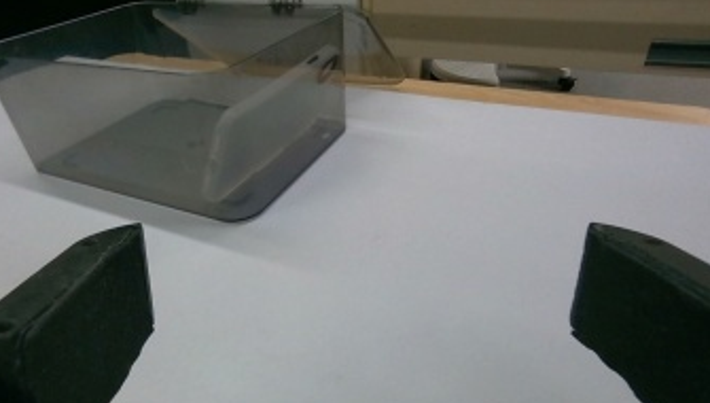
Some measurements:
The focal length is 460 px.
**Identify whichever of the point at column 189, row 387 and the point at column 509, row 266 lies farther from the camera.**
the point at column 509, row 266

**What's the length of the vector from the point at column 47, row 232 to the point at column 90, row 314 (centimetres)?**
27.4 cm

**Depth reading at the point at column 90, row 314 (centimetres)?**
6.8 cm

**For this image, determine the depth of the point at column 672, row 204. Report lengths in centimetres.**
28.8 cm

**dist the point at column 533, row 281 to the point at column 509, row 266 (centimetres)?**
1.5 cm

